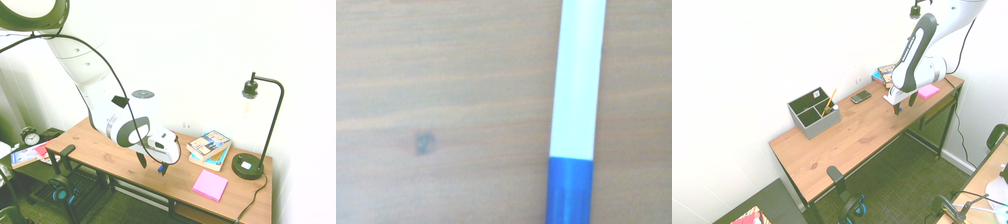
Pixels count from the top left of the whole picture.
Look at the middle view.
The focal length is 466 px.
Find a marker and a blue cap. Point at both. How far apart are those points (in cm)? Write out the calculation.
Marker: at (581, 61), depth ≈ 16.6 cm
Blue cap: at (568, 216), depth ≈ 16.0 cm
Gap across the image ≈ 5.4 cm
Depth gap = 16.6 - 16.0 = 0.6 cm
Distance = √(gap across the image² + depth gap²) = √(5.4² + 0.6²) = 5.4 cm
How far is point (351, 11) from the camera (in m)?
0.182
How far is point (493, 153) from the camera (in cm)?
17.5
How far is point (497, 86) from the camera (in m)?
0.178
